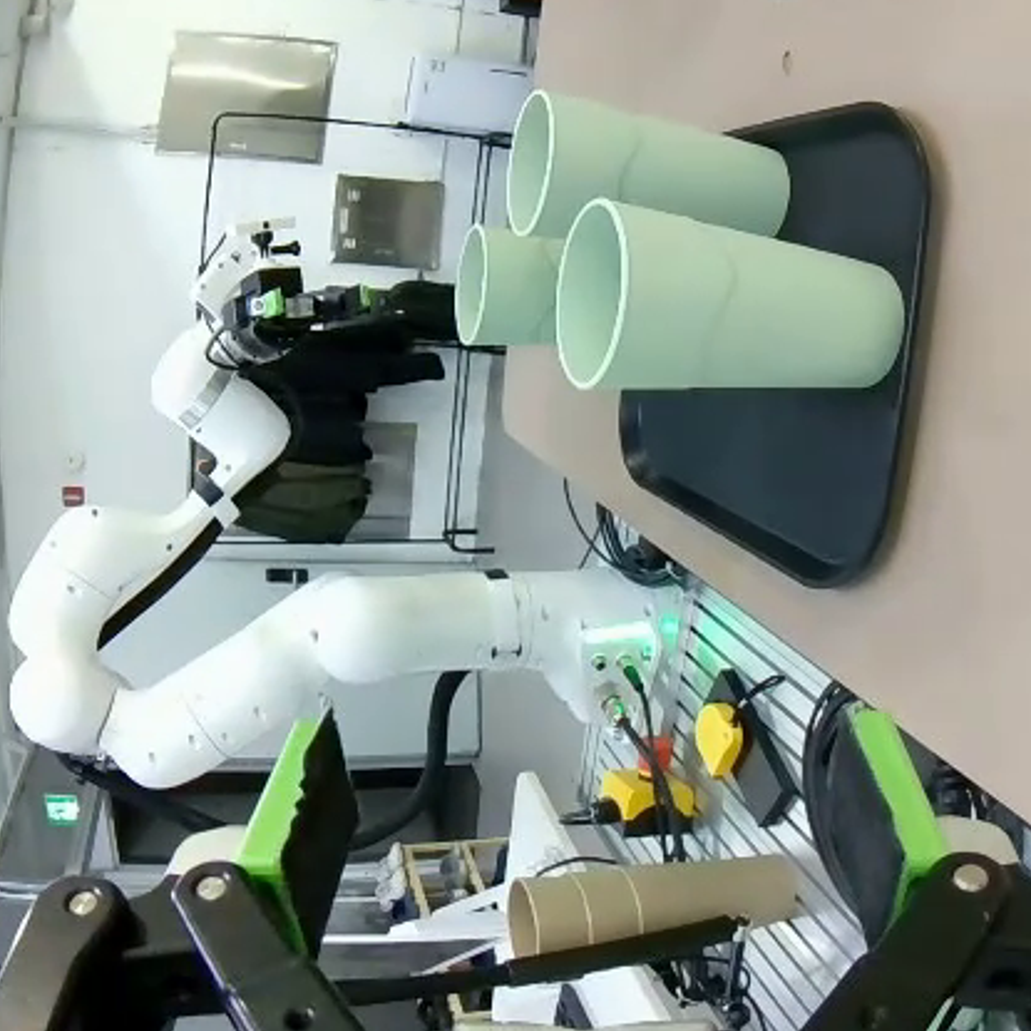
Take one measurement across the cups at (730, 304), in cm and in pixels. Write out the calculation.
Real size ≈ 7.4 cm
Edges: (730, 229), (730, 388)
Apparent size = 388 − 229 = 159 px
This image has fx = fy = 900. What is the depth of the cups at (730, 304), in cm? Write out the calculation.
Depth = focal length × real size ÷ apparent size = 900 × 7.4 ÷ 159 = 41.9 cm
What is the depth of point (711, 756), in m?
0.825
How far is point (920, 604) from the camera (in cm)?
41.6
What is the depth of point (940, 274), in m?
0.405
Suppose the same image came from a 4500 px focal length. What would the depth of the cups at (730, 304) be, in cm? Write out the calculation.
Depth = focal length × real size ÷ apparent size = 4500 × 7.4 ÷ 159 = 209.4 cm
